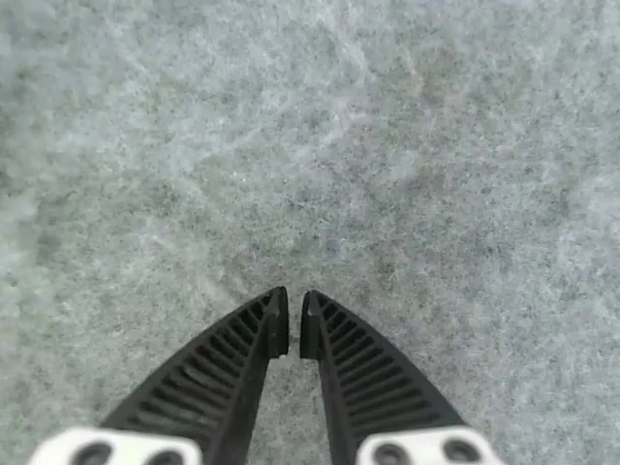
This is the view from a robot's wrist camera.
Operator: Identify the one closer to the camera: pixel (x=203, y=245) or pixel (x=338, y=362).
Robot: Pixel (x=338, y=362)
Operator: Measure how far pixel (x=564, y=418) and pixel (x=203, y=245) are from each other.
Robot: 13.3 cm
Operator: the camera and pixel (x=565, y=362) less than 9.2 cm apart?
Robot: Nope
